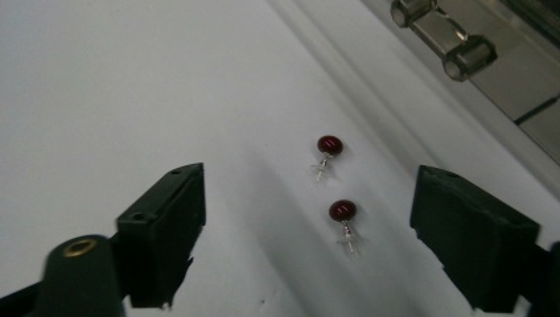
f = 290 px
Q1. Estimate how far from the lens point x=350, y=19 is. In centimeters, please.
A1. ~15.0 centimetres

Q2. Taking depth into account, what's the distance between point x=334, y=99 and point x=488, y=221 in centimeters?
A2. ~9.0 centimetres

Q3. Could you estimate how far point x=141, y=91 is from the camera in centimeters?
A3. ~15.8 centimetres

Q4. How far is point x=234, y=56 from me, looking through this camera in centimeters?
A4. ~15.5 centimetres

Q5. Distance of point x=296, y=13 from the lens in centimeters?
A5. ~15.6 centimetres

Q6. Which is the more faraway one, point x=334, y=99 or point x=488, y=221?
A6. point x=334, y=99

